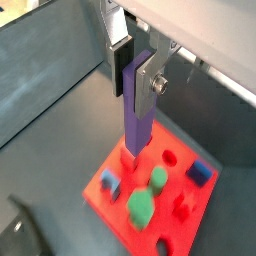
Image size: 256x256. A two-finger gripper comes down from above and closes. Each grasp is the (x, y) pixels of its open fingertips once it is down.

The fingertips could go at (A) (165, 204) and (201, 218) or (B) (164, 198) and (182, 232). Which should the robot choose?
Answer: A

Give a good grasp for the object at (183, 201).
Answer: [[173, 190], [191, 222]]

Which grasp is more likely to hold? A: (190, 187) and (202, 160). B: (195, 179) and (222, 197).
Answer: A

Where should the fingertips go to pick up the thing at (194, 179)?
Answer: [[183, 165], [211, 186]]

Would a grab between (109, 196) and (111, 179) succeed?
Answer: No

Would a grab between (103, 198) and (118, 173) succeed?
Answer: Yes

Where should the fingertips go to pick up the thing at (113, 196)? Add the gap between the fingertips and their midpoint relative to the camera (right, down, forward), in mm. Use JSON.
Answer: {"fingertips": [[104, 195], [118, 176]], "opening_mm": 44, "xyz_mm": [-29, 93, 338]}

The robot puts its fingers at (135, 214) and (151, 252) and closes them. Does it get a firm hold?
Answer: No

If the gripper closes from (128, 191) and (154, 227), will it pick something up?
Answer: Yes

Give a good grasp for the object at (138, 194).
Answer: [[123, 197], [156, 220]]

